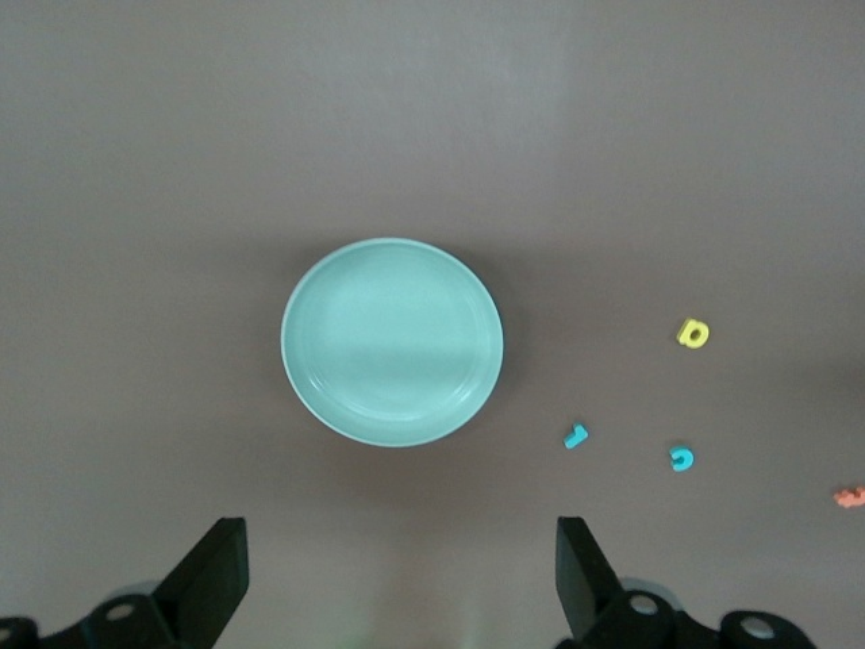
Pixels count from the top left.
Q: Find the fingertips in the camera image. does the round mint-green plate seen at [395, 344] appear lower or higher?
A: higher
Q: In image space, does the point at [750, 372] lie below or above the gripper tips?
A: above
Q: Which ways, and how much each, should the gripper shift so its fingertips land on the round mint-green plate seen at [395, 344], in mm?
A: left: 29 millimetres, up: 21 millimetres and forward: 329 millimetres
